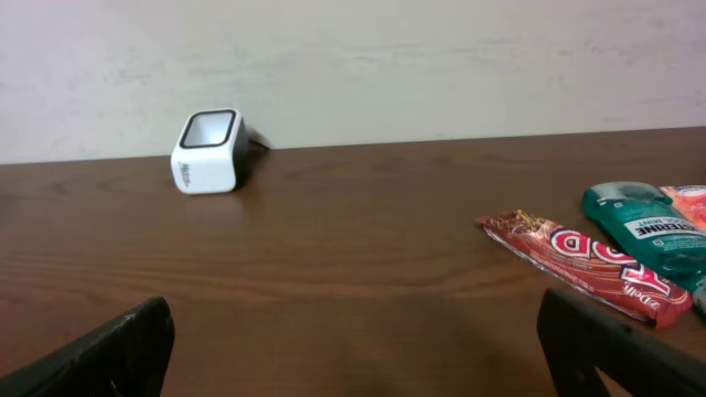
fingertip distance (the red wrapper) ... 27.9 cm
